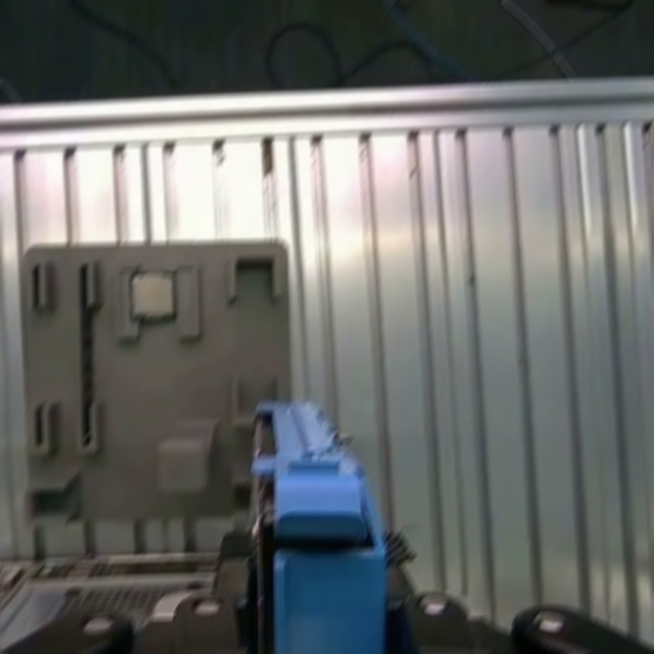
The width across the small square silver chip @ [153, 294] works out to 3.3 cm.
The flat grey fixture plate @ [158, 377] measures 20.6 cm across.
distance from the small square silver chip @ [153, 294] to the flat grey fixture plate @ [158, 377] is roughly 6.5 cm
